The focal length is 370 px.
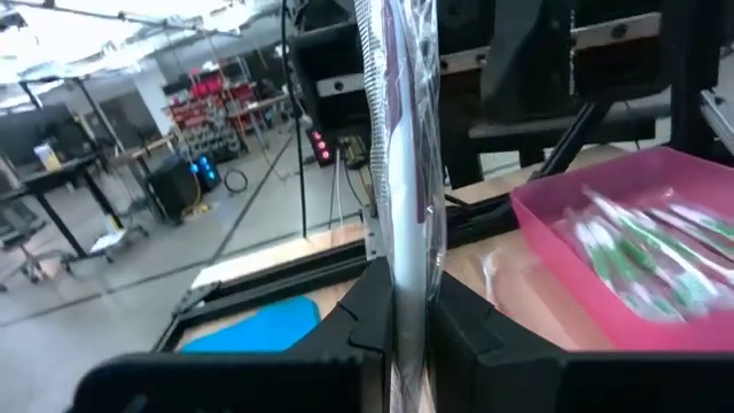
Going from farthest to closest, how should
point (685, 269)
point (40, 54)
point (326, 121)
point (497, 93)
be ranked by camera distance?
point (40, 54)
point (685, 269)
point (326, 121)
point (497, 93)

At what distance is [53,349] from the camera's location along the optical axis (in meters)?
2.42

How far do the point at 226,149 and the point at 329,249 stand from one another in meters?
5.05

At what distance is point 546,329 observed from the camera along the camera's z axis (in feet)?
1.10

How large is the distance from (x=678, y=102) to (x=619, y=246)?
227 mm

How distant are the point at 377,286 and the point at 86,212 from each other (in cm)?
537.0

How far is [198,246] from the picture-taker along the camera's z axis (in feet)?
10.64

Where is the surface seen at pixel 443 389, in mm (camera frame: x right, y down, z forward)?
(15, 37, 77)

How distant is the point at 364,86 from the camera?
0.692 feet

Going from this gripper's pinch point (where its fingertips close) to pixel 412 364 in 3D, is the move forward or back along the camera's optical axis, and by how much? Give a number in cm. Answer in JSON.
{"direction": "back", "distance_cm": 2.6}

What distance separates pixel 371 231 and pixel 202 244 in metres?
3.07

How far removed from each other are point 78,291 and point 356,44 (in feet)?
12.95

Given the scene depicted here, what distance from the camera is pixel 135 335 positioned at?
2261 mm

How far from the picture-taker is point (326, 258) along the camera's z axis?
0.55m

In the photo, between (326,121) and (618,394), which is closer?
(618,394)

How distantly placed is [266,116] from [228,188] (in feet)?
4.21

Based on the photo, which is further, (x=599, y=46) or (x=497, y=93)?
(x=599, y=46)

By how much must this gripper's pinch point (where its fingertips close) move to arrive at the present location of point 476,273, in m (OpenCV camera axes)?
(0.115, 0.056, 0.327)

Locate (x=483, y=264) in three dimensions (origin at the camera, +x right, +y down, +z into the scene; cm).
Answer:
(13.6, 6.6, 44.8)

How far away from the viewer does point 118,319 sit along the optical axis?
2.52m

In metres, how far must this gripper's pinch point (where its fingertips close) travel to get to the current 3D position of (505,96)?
0.07

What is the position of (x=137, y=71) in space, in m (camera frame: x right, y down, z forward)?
(-2.865, -1.699, 4.521)

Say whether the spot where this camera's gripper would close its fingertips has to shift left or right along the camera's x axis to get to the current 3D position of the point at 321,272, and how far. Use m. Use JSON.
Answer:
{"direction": "left", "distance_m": 0.078}

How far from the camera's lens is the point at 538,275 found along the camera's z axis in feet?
1.31

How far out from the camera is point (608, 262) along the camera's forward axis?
14.04 inches

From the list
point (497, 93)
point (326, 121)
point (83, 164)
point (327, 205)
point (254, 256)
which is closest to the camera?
point (497, 93)
